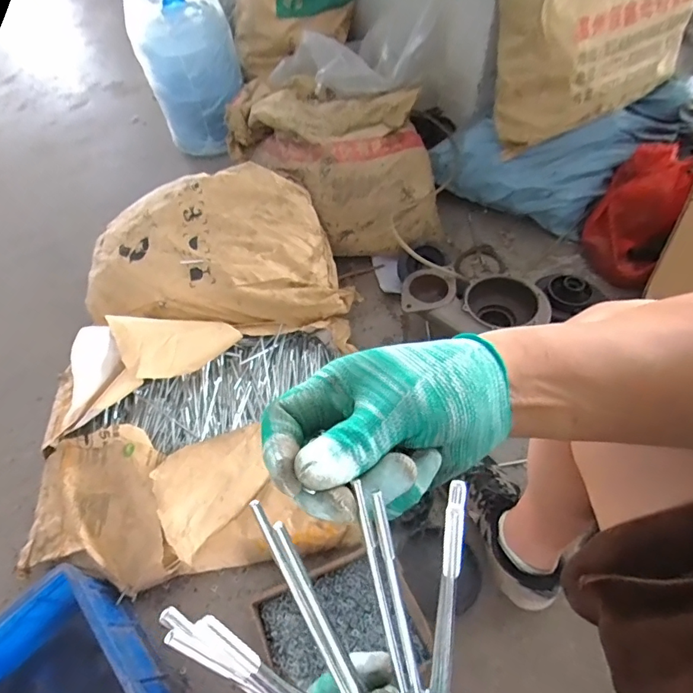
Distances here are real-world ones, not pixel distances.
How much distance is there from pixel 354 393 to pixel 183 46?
53.67 inches

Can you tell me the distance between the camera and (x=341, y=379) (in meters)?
0.247

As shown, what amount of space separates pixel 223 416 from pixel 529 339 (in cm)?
69.0

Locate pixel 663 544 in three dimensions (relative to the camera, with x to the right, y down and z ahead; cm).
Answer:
(25.0, 15.9, 37.4)

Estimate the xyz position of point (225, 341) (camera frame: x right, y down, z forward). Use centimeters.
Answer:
(-24.6, -0.8, 86.9)

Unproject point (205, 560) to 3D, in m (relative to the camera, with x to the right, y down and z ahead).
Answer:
(-0.242, 0.366, 0.720)

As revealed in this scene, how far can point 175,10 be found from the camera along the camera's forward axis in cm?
120.4

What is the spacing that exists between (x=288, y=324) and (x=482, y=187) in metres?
0.598

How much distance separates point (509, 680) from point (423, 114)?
1.277 metres

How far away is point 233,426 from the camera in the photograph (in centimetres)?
84.1

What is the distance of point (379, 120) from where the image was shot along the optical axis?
1045mm

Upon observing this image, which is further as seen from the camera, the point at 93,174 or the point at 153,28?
the point at 93,174

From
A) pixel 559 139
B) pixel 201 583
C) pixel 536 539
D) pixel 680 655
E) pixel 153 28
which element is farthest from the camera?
pixel 153 28

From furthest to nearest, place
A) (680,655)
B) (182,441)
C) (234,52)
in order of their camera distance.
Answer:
(234,52)
(182,441)
(680,655)

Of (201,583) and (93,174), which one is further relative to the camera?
(93,174)

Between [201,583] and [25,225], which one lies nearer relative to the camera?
[201,583]

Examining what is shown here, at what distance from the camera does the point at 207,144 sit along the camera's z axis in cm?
140.4

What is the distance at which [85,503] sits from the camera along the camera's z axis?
2.408 ft

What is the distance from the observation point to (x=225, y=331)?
87.2cm

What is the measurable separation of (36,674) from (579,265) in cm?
130.9

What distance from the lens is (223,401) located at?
868 mm

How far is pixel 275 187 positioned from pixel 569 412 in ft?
2.592

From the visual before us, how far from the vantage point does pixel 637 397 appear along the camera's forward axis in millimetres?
277
